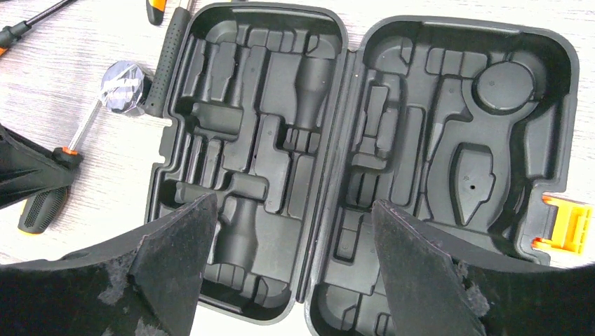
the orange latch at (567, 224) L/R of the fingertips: right
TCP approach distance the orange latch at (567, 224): 26 millimetres
